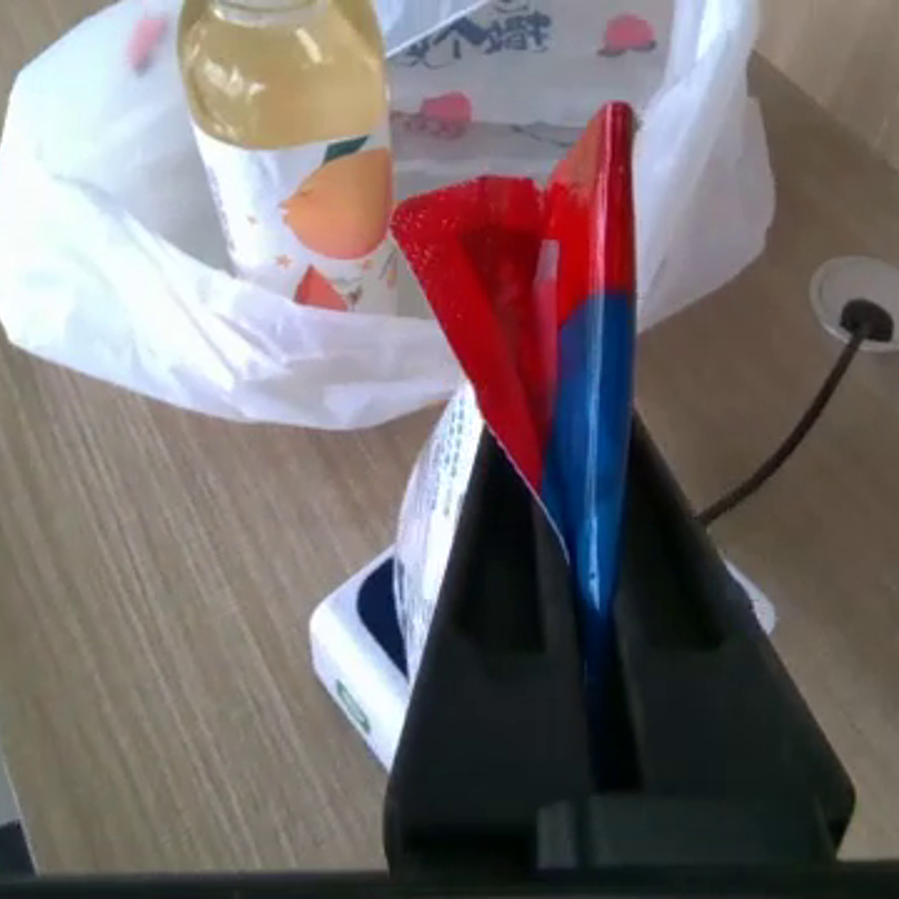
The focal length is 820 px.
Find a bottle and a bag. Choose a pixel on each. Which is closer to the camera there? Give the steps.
Bottle: pixel (283, 66), depth ≈ 22.5 cm
Bag: pixel (118, 300), depth ≈ 28.7 cm
Compare the depths: 22.5 < 28.7
Closer to the camera: bottle
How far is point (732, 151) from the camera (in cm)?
35.3
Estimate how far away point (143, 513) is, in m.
0.305
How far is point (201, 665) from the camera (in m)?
0.276
